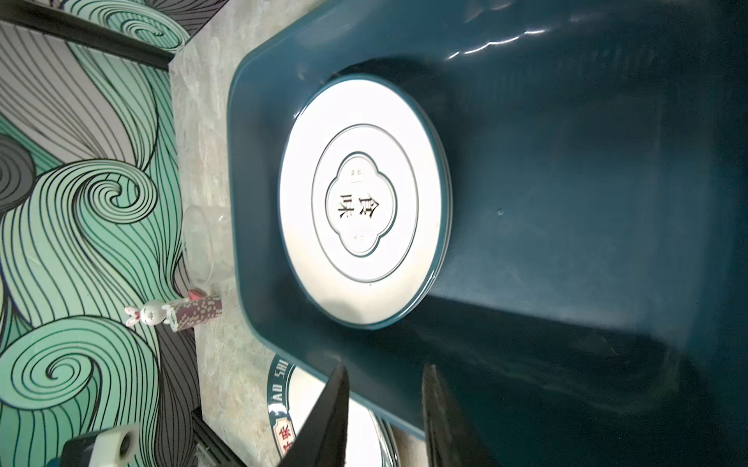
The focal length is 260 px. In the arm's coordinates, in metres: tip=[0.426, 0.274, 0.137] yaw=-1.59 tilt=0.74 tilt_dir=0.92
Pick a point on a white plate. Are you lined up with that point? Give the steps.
White plate: pixel (364, 192)
Going straight down, the gripper lands at: (481, 294)
Gap right in the picture ≈ -0.093 m
Gap up in the picture ≈ 0.073 m
Picture right, in the arm's axes = (cos(yaw), sin(yaw)) = (cos(-1.59), sin(-1.59)) = (-0.019, -1.000)
Picture up, in the arm's axes = (-sin(yaw), cos(yaw)) = (1.000, -0.019)
Move = gap right * picture right + gap up * picture up = -0.093 * (-0.019, -1.000) + 0.073 * (1.000, -0.019) = (0.075, 0.092) m
Target = tip + move = (0.426, 0.274) + (0.075, 0.092) = (0.501, 0.366) m
Distance to move = sqrt(0.075^2 + 0.092^2) = 0.119 m
Lined up (within 0.02 m)? 0.119 >= 0.02, so no
